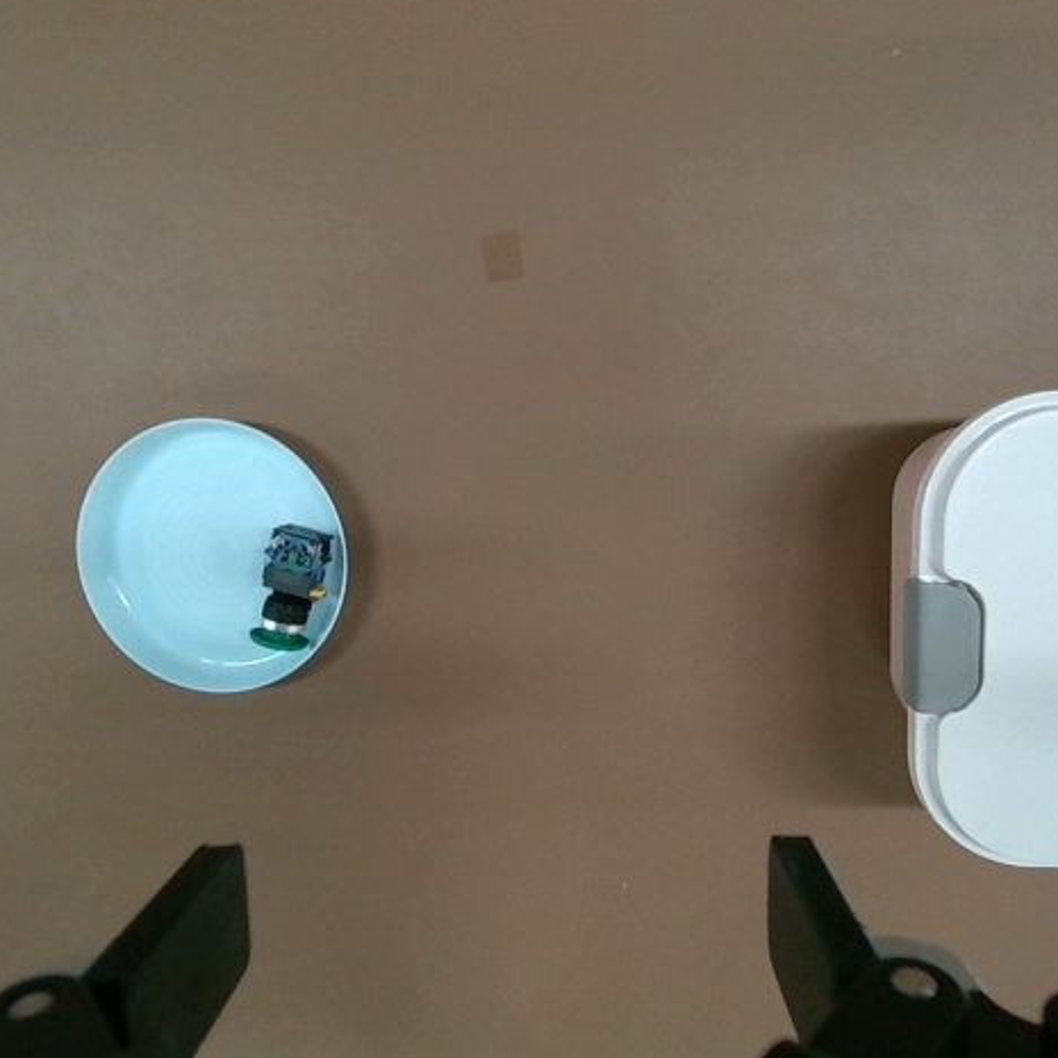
### Could you tell me the width of the light blue plate?
Roughly 18.3 centimeters.

